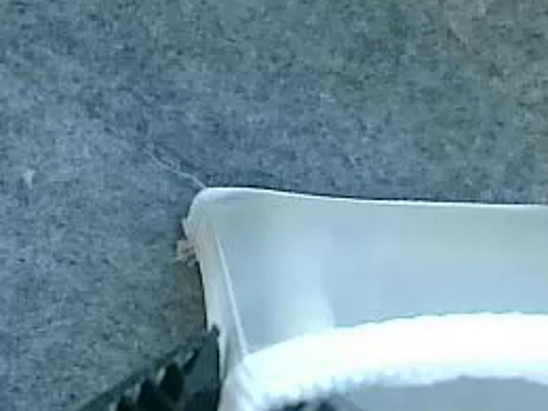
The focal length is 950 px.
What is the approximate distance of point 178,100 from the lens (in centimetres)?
37.1

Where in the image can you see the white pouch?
(527, 275)

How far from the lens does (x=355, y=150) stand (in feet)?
1.217

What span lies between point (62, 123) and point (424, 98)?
14.2cm

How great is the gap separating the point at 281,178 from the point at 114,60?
8.1cm

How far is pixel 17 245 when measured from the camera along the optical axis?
1.145ft

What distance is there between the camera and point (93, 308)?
0.344 m

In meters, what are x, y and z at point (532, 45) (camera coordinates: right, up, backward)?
(0.105, 0.065, -0.392)

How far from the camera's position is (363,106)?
14.84 inches

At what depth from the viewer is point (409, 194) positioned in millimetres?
368

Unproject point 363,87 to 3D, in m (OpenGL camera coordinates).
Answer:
(0.035, 0.047, -0.380)

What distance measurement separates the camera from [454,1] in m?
0.395

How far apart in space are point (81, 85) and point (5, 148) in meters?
0.038

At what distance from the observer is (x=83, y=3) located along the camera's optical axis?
0.380 metres

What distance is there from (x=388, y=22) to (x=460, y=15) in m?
0.030
